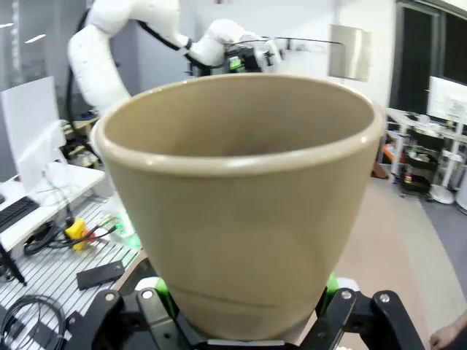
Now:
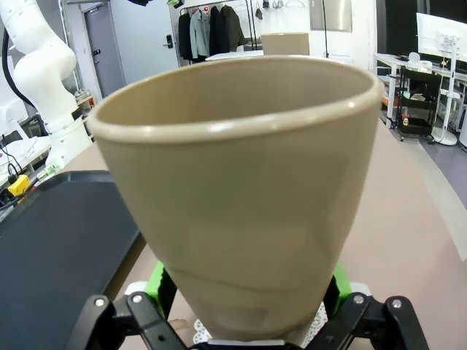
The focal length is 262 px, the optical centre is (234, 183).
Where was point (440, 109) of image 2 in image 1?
[442, 170]
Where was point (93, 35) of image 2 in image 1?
[116, 48]
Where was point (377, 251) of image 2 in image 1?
hidden
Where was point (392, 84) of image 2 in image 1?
[400, 142]
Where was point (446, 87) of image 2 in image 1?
[450, 149]
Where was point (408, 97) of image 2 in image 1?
[414, 157]
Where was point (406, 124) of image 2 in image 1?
[408, 181]
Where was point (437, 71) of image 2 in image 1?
[443, 134]
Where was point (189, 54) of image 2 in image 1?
hidden
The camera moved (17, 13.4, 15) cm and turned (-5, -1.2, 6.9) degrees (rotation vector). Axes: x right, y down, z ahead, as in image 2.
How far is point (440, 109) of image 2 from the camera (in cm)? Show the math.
Match in image 1: (442, 170)
Lens distortion: too large to triangulate
Depth by eye ≈ 213.8 cm
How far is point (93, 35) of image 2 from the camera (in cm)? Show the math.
Match in image 1: (116, 48)
Lens distortion: too large to triangulate
Depth by eye ≈ 395.0 cm
